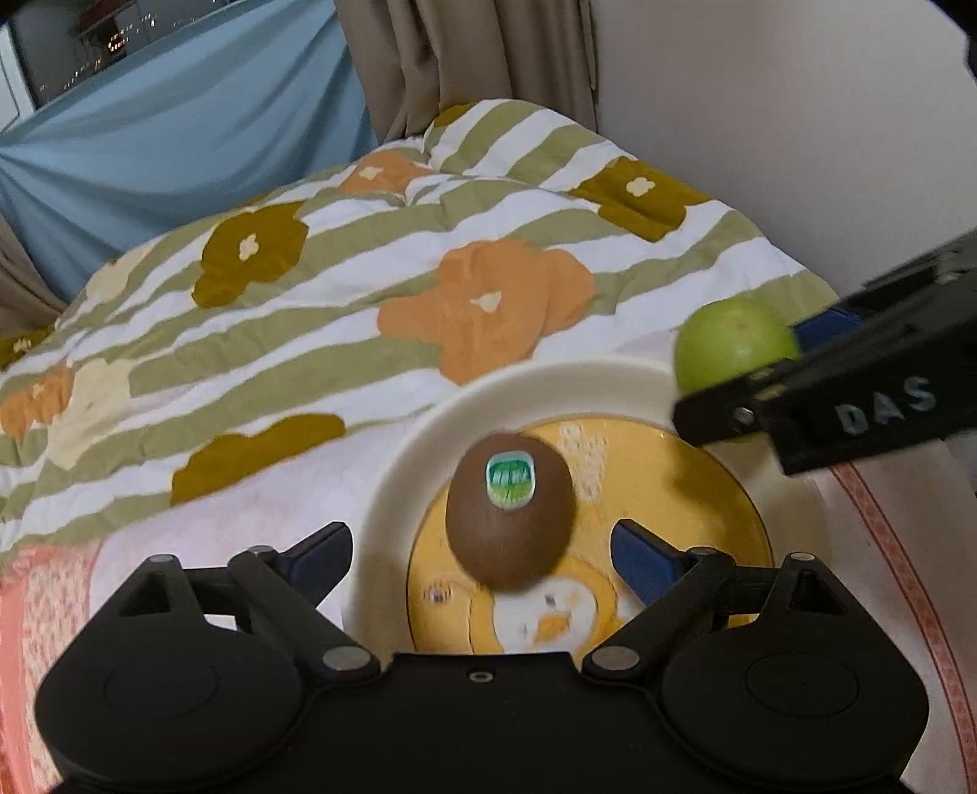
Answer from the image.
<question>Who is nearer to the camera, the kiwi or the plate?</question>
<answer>the kiwi</answer>
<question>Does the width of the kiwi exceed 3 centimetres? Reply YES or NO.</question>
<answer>YES</answer>
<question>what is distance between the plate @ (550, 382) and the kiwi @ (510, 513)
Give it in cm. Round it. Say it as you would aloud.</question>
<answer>eight centimetres</answer>
